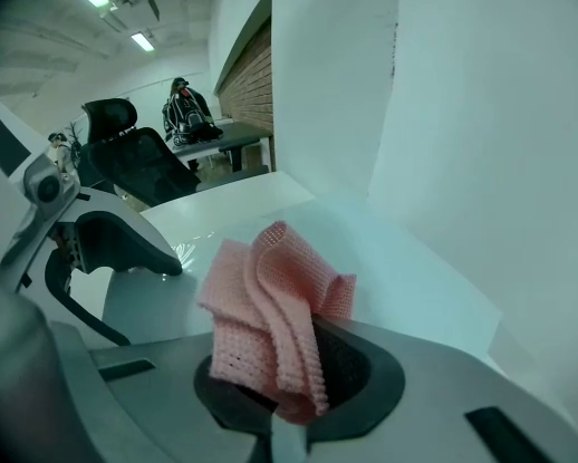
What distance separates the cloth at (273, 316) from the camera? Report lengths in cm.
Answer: From the viewpoint of this photo, the cloth at (273, 316) is 8.0 centimetres away.
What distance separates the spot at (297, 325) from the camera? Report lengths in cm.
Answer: From the viewpoint of this photo, the spot at (297, 325) is 8.0 centimetres away.
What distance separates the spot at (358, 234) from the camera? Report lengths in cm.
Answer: From the viewpoint of this photo, the spot at (358, 234) is 17.5 centimetres away.
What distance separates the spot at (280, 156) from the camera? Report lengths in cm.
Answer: From the viewpoint of this photo, the spot at (280, 156) is 48.2 centimetres away.
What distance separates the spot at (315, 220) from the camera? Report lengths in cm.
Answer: From the viewpoint of this photo, the spot at (315, 220) is 19.5 centimetres away.
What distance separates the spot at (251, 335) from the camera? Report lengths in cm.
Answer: From the viewpoint of this photo, the spot at (251, 335) is 7.4 centimetres away.
